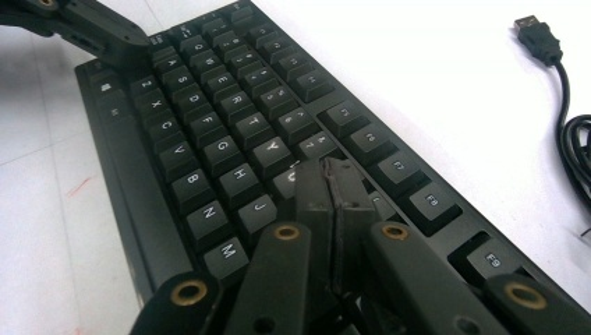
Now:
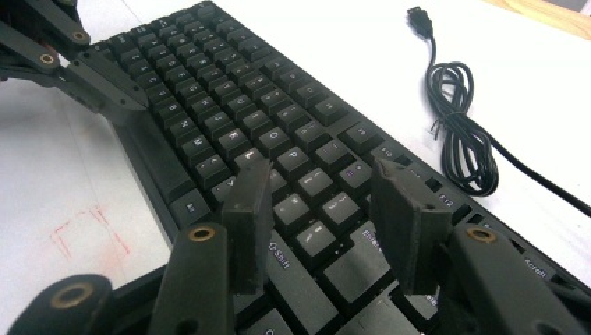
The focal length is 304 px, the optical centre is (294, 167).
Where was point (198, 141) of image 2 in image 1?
[230, 250]
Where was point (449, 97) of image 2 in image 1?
out of view
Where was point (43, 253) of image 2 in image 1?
out of view
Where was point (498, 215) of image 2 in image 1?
out of view
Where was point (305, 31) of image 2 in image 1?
[373, 46]
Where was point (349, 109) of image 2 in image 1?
[462, 205]
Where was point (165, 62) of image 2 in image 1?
[185, 95]
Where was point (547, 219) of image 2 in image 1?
out of view
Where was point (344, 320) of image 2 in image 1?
out of view
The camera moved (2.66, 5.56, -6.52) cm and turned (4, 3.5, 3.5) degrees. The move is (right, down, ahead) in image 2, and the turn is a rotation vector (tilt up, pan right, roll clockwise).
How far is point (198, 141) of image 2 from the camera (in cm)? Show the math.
Match in image 1: (230, 250)
Lens distortion: small
Corrected for the turn = (230, 250) rotated by (-4, -3.5, -3.5) degrees = (215, 279)
Parallax in y = 279 - 141 = 138 px
Pixels from centre = 279 - 167 = 112 px
Depth = (focal length · move down - pixels from centre · move ahead) / parallax = (304 · 5.56 - 112 · (-6.52)) / 138 = (1690.24 - (-730.24)) / 138 = 2420.48 / 138 = 17.5 cm
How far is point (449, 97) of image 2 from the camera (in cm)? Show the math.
Match in image 1: out of view, so can't triangulate
Depth ≈ 22.1 cm
